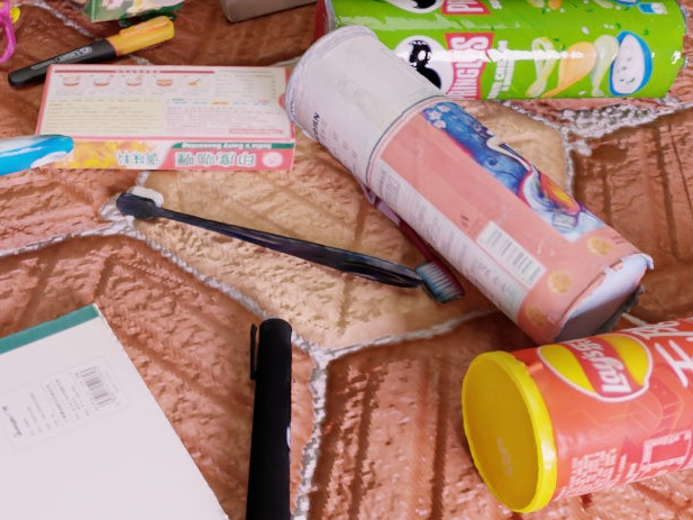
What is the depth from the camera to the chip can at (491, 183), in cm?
55.4
